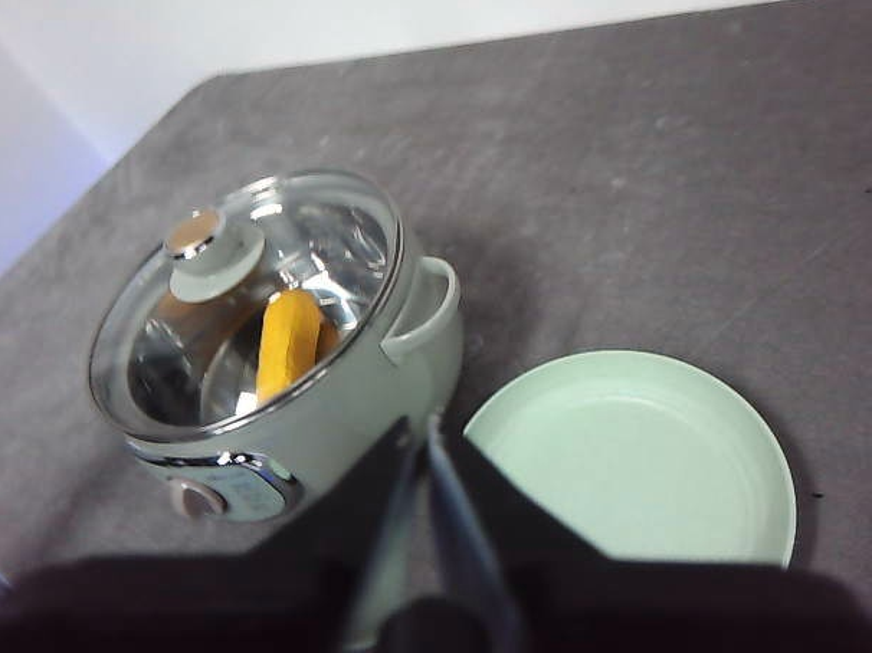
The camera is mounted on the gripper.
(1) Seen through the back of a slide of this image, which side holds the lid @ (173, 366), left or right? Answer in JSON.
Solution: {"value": "right"}
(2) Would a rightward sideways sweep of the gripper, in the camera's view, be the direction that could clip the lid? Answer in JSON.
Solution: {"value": "no"}
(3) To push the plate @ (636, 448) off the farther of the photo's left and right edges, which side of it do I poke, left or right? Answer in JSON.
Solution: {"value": "right"}
